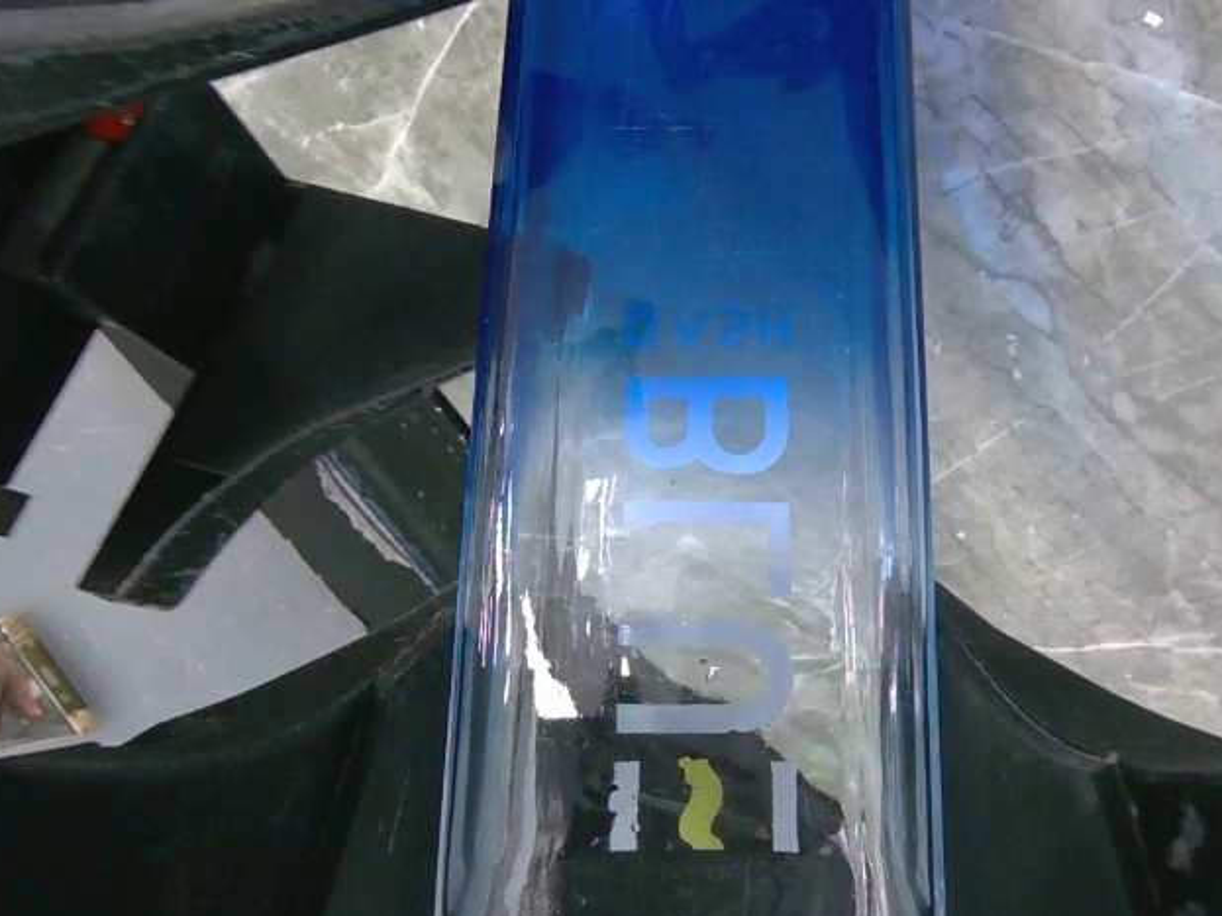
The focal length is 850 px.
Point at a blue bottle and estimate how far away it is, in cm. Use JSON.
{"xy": [691, 750], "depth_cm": 9.5}
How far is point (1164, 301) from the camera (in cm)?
23.2
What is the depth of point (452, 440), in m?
0.328
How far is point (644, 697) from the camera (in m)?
0.097
